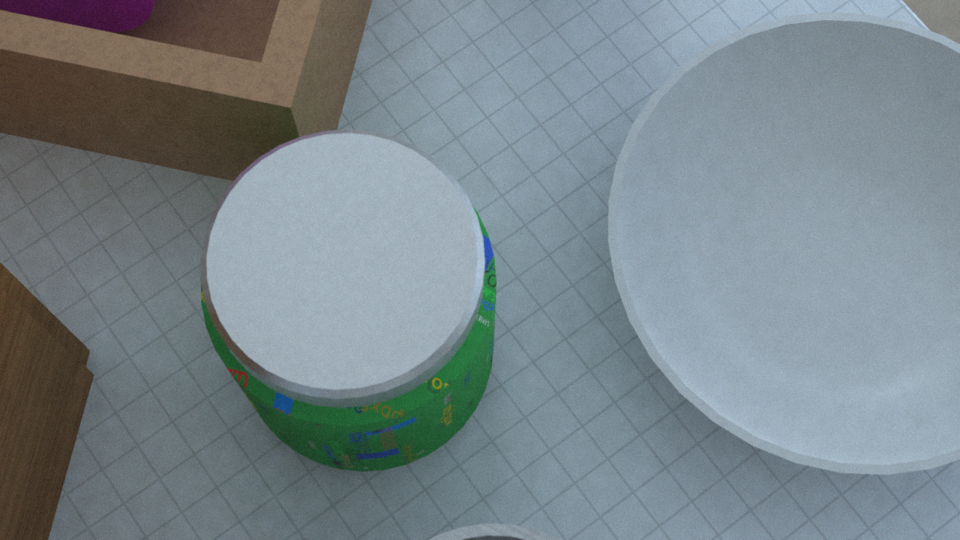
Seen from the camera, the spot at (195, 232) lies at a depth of 48.3 cm.
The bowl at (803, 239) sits 47.9 cm from the camera.
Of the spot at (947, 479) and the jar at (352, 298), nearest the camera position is the jar at (352, 298).
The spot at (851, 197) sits 48.4 cm from the camera.
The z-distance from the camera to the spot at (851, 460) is 42.2 cm.
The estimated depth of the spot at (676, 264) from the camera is 46.9 cm.
